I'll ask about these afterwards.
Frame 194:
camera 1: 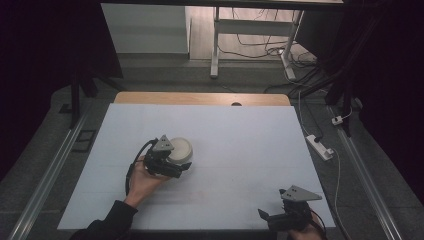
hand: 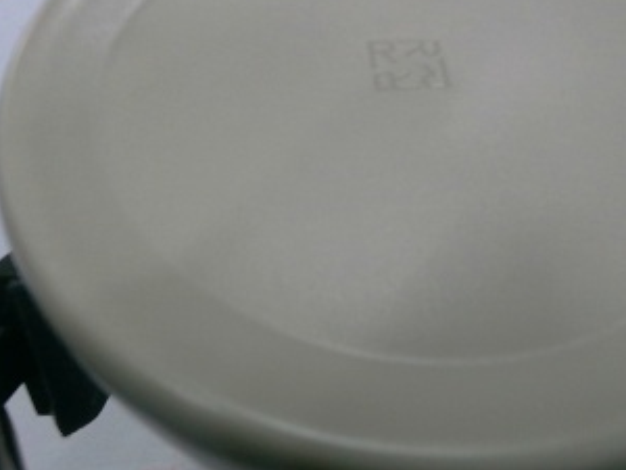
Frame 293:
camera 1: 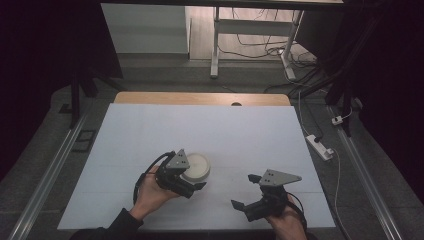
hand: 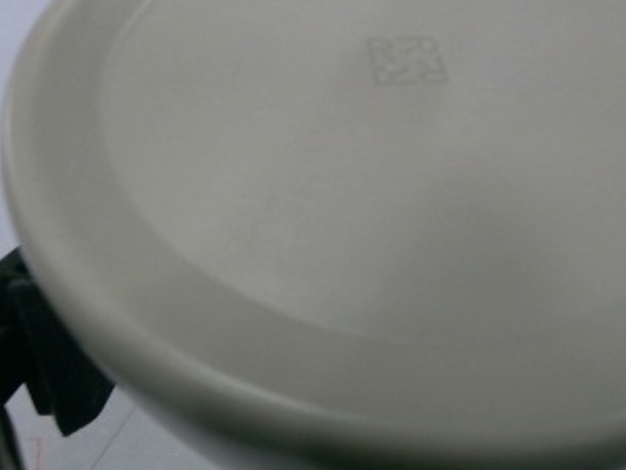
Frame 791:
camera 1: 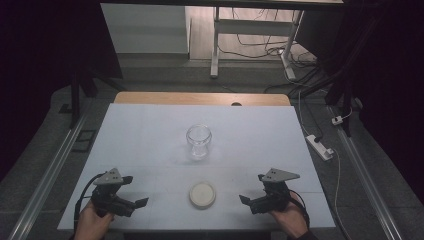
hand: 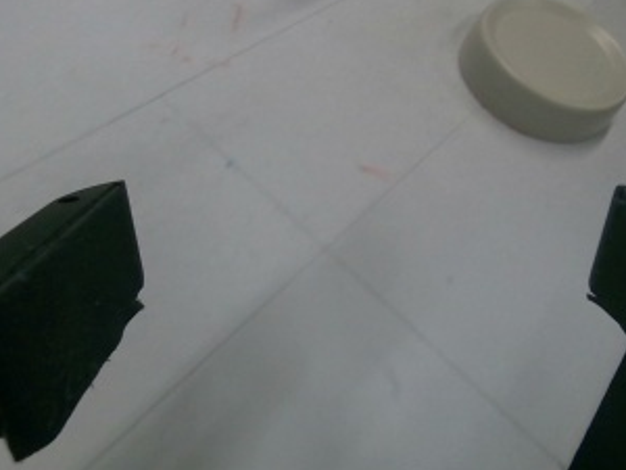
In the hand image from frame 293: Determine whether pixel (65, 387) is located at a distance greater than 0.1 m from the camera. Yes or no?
no
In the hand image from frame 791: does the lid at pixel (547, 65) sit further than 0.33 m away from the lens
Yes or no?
no
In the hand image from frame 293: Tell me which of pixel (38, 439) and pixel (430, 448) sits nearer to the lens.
Pixel (430, 448) is in front.
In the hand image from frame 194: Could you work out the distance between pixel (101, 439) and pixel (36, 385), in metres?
Close to 0.089 m.
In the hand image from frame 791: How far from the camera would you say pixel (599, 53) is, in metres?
It's roughly 0.223 m from the lens.
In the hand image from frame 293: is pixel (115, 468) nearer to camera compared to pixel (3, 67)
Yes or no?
yes
